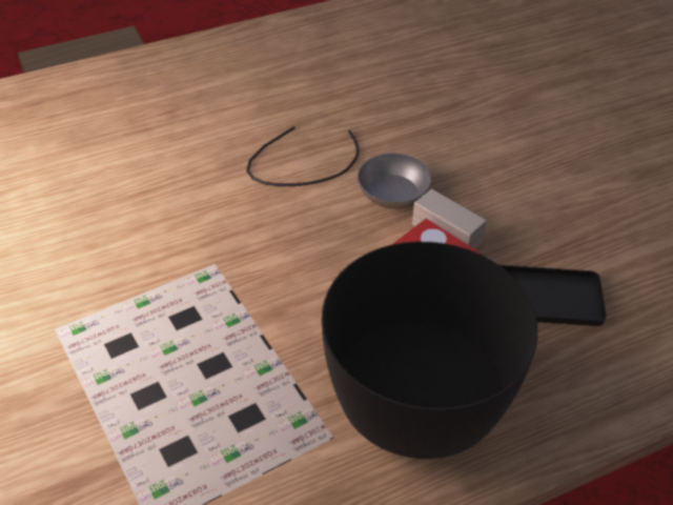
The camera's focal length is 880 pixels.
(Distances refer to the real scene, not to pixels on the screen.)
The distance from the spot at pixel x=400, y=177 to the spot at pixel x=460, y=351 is 31.1 centimeters.
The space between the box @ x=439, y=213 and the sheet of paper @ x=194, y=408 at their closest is 25.8 centimeters.
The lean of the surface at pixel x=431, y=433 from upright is 7 deg.
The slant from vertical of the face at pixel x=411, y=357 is 90 deg.
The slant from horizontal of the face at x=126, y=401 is 0 deg.
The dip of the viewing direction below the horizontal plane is 46 deg.
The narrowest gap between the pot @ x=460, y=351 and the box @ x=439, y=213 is 10.9 centimeters.
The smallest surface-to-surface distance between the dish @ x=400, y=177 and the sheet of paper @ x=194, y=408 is 22.3 centimeters.
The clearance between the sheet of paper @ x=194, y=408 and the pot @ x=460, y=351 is 2.4 centimeters.
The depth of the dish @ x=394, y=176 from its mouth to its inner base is 2.6 centimeters.
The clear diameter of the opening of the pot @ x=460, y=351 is 21.9 centimeters.
